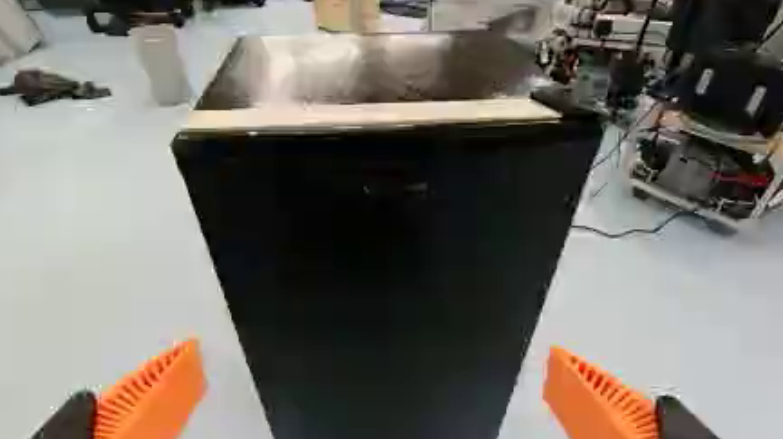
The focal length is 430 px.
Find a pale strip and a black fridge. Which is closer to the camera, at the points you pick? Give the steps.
Pale strip: at (362, 118), depth ≈ 48.8 cm
Black fridge: at (380, 295), depth ≈ 60.4 cm
Depths: 48.8 < 60.4
Closer: pale strip
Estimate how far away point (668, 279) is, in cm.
144.1
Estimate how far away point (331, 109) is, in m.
0.51
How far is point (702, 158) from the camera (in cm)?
151.2
